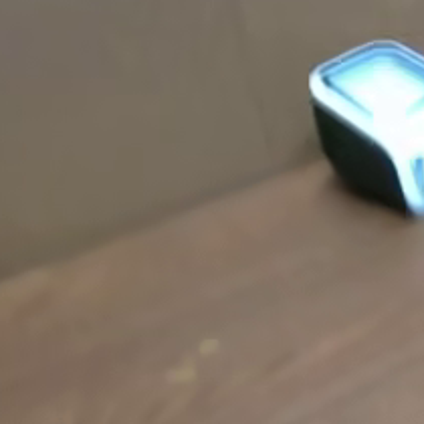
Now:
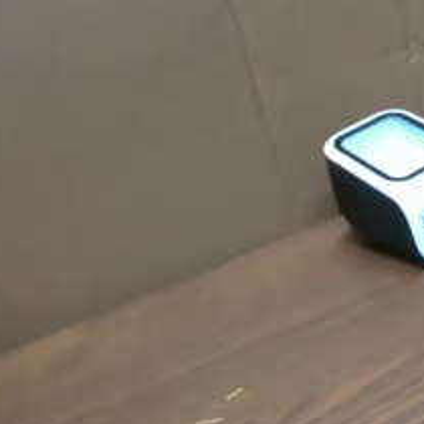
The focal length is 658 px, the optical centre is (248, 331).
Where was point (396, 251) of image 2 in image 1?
[383, 198]
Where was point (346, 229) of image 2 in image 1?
[330, 173]
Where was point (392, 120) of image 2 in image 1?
[382, 51]
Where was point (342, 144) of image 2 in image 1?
[328, 77]
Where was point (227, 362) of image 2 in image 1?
[202, 311]
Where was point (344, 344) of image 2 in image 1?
[325, 296]
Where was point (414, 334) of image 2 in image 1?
[399, 288]
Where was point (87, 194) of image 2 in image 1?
[55, 127]
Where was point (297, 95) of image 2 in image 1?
[283, 27]
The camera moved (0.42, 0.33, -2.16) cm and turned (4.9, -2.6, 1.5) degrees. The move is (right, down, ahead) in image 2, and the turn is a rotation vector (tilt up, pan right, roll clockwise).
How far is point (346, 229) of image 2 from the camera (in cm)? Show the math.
In image 1: (330, 173)
Lens distortion: small
With the camera's turn undone = (330, 173) rotated by (-4.9, 2.6, -1.5) degrees = (355, 228)
Disparity in x = 355 − 346 = 9 px, too small to triangulate
Depth by eye ≈ 60.0 cm
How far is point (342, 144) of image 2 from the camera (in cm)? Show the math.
In image 1: (328, 77)
Lens distortion: small
With the camera's turn undone = (328, 77) rotated by (-4.9, 2.6, -1.5) degrees = (350, 136)
Disparity in x = 350 − 342 = 8 px, too small to triangulate
Depth by eye ≈ 52.3 cm
